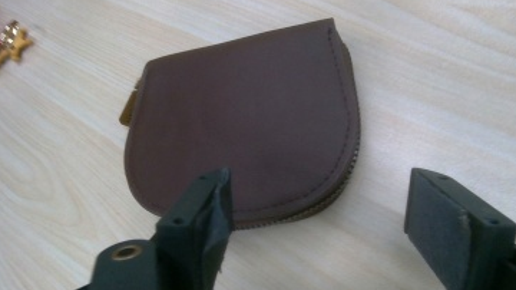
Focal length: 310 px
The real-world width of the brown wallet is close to 115 mm.
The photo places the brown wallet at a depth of 144 mm.
